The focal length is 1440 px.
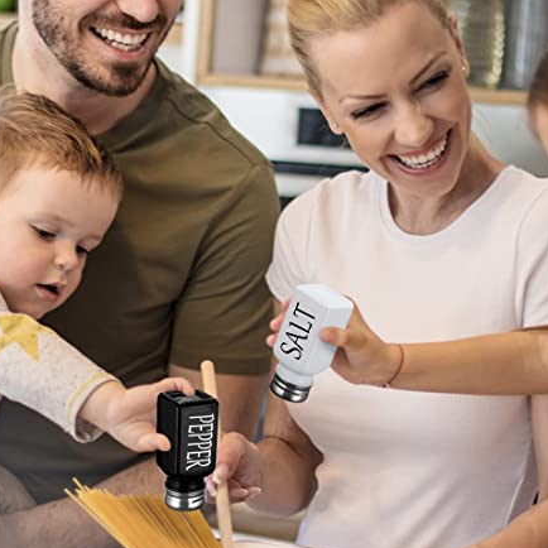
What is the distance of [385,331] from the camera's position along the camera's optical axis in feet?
4.74

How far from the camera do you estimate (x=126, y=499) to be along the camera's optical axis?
3.96 ft

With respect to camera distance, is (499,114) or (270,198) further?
(499,114)

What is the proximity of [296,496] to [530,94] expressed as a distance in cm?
61

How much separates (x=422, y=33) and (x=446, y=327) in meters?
0.29

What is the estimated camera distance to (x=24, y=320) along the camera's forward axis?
4.55ft

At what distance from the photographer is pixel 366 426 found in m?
1.44

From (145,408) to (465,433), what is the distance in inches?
12.7

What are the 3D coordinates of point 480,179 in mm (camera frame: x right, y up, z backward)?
(206, 94, -1436)

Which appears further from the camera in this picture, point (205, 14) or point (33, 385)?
point (205, 14)

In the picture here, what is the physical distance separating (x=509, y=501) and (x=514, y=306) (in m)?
0.20

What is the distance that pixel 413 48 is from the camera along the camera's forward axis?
1.35 metres

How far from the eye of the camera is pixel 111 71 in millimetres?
1636

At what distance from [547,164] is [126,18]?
1006mm

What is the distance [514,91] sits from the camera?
96.6 inches

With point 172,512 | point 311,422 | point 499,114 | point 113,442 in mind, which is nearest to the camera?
point 172,512

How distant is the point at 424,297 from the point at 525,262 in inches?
4.7

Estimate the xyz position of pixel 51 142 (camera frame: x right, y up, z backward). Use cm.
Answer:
(-24, 14, -152)

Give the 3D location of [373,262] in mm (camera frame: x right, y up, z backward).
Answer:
(102, 12, -1481)

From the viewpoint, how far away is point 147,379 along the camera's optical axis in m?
1.78

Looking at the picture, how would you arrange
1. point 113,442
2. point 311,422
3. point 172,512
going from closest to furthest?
1. point 172,512
2. point 311,422
3. point 113,442

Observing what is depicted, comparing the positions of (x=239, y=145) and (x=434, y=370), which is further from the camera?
(x=239, y=145)

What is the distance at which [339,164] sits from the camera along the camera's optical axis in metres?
2.60
